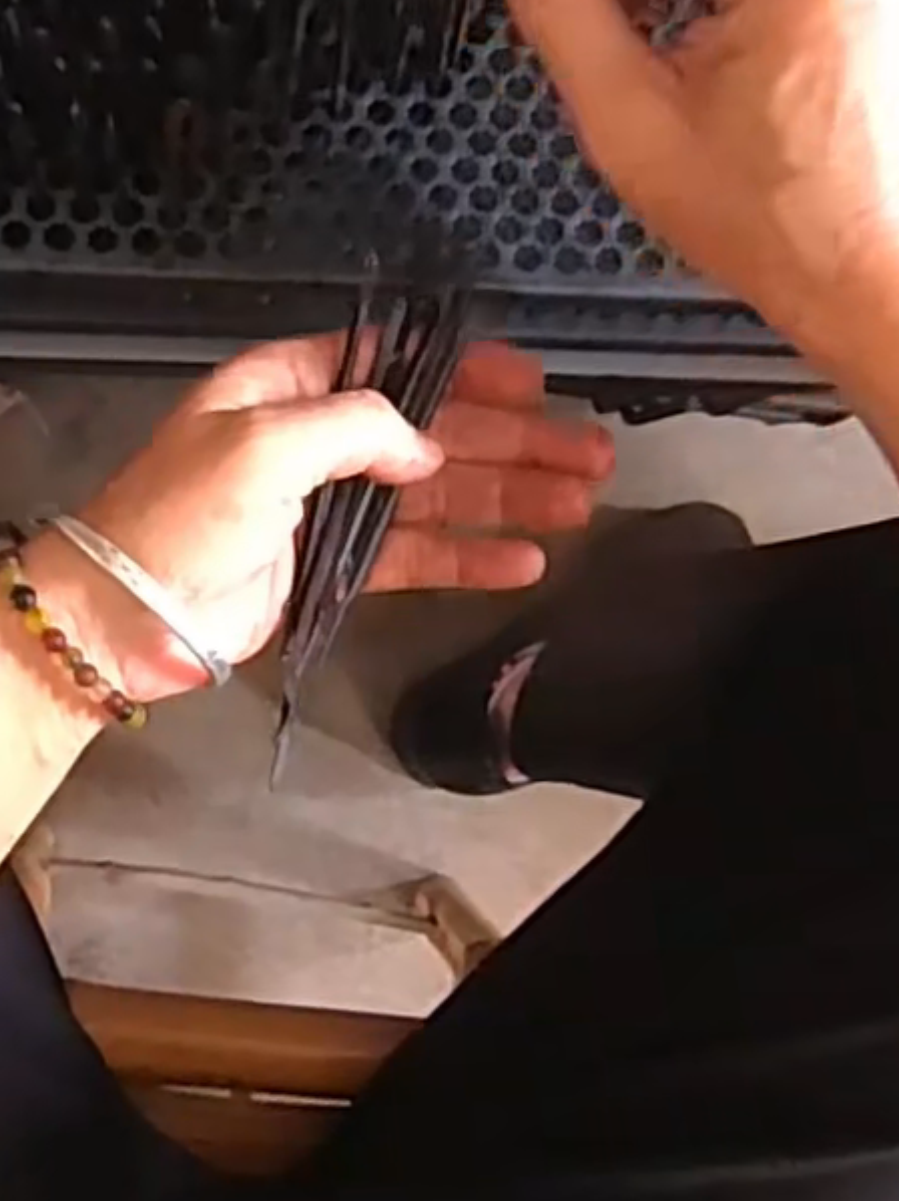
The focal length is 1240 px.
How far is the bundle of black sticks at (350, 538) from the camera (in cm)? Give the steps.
Edge pixels: (451, 238), (272, 782)
True size ≈ 15.3 cm
Size in the image = √((451 − 272)² + (782 − 238)²) = 573 px
Depth = focal length × true size / size in the image = 1240 × 15.3 / 573 = 33.1 cm
